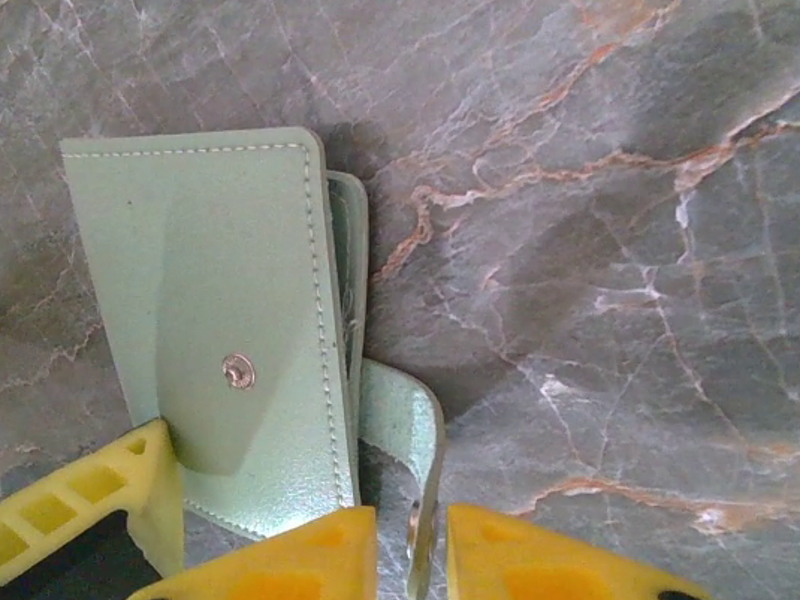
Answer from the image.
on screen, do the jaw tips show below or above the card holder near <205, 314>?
In the picture, the jaw tips are below the card holder near <205, 314>.
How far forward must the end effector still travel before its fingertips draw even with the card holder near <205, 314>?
That'd be 0.052 m.
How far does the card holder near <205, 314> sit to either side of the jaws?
Close to 0.047 m to the left.
